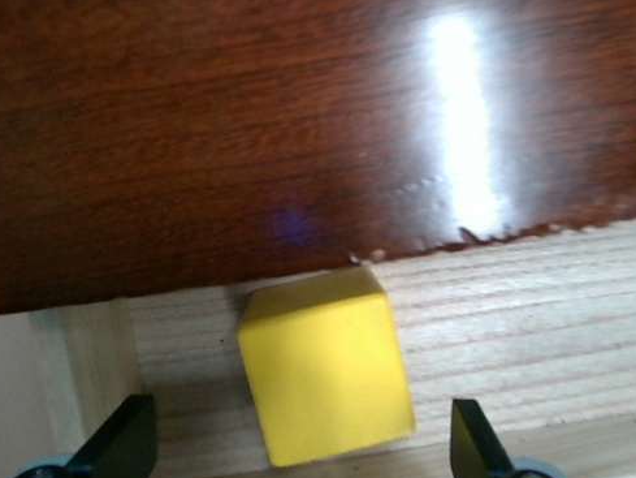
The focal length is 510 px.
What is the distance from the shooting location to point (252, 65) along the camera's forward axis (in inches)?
4.50

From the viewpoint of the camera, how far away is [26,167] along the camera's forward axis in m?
0.116

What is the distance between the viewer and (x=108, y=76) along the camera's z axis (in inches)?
4.50

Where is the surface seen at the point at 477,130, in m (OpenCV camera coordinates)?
(0.038, -0.025, 0.116)

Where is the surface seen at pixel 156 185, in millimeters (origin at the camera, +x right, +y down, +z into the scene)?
(-37, -12, 117)

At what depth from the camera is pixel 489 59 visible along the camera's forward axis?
0.376 feet

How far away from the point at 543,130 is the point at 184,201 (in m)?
0.086

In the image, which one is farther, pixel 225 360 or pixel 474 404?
pixel 225 360

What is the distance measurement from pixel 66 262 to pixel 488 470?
4.22 inches

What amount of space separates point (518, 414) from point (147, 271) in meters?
0.174

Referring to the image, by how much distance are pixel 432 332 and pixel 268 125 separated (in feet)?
0.429

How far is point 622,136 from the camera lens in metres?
0.116

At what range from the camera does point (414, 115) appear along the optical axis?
115 mm

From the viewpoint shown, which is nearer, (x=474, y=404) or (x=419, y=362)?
(x=474, y=404)

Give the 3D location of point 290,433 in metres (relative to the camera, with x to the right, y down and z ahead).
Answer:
(-0.009, 0.063, 0.165)

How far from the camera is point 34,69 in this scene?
0.375ft

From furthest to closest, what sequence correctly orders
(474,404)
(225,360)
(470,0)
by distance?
1. (225,360)
2. (474,404)
3. (470,0)

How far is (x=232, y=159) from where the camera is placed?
0.381ft

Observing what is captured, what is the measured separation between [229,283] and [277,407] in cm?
6.3

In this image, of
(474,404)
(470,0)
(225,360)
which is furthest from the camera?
(225,360)

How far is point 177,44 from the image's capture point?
4.48 inches

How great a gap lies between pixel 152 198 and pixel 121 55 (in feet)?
0.108

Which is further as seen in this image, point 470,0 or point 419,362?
point 419,362
